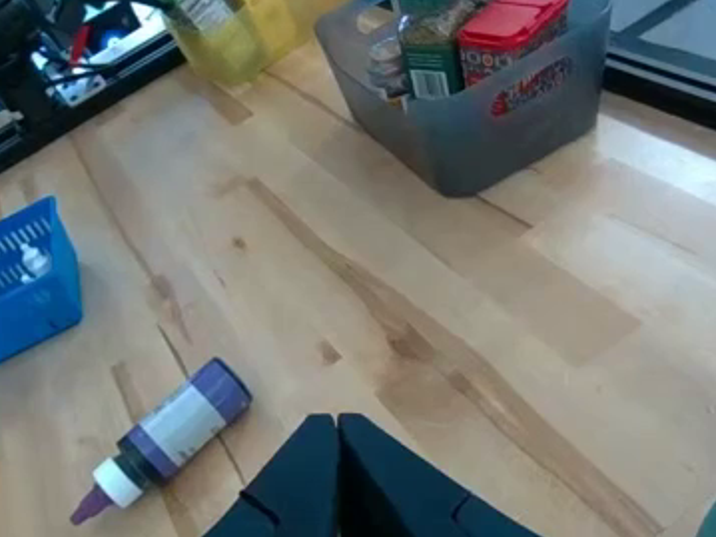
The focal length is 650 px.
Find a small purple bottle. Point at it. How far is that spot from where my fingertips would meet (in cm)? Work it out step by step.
Where the fingertips would meet: pixel (352, 452), depth ≈ 10.9 cm
Small purple bottle: pixel (202, 408), depth ≈ 36.0 cm
Ahead = object depth - fingertip depth = 36.0 - 10.9 = 25.1 cm
Right of the fingertips ≈ -5.9 cm
Down from the fingertips ≈ 1.8 cm
Straight-line distance = √(ahead² + right² + down²) = √(25.1² + (-5.9)² + 1.8²) = 25.8 cm
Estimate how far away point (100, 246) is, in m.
0.562
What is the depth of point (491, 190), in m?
0.435
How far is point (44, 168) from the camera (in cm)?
71.0
